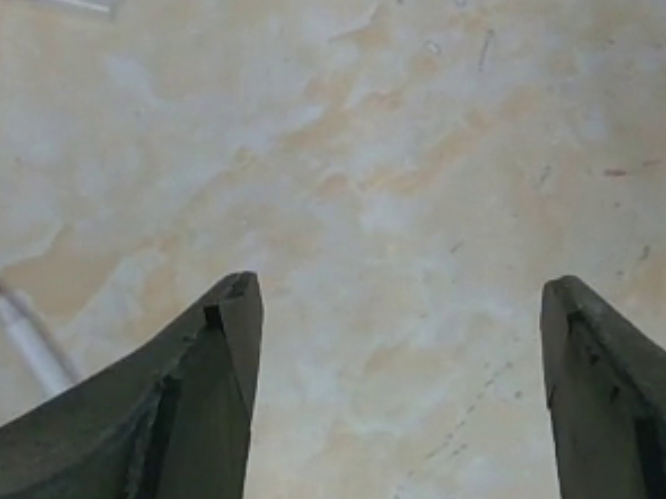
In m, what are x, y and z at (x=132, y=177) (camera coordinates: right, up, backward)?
(-0.074, 0.027, -0.333)

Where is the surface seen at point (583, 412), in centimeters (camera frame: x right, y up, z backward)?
(3.3, -2.1, -11.5)

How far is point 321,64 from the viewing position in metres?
0.34

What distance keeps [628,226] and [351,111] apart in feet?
0.41

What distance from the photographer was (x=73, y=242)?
0.33m

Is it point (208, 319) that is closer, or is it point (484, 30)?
point (208, 319)

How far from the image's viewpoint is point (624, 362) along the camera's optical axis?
103mm

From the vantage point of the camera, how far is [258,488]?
335mm

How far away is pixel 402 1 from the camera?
1.145 feet

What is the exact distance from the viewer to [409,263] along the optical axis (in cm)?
34.5

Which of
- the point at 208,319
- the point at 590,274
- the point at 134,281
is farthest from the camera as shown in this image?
the point at 590,274

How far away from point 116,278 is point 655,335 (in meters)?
0.21

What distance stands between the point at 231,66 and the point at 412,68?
0.233 ft

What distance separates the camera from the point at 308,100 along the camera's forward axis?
1.124ft

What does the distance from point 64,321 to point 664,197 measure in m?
0.24

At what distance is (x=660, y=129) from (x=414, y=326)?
0.13m

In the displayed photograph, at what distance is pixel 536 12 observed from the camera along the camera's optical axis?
35.6 cm

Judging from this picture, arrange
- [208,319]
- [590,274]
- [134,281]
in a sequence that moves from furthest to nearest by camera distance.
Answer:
[590,274], [134,281], [208,319]

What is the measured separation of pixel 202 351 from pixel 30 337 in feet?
0.75

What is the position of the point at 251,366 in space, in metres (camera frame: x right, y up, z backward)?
(-0.013, -0.018, -0.142)

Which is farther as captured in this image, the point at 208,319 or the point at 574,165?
the point at 574,165

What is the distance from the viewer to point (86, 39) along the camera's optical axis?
1.093 feet
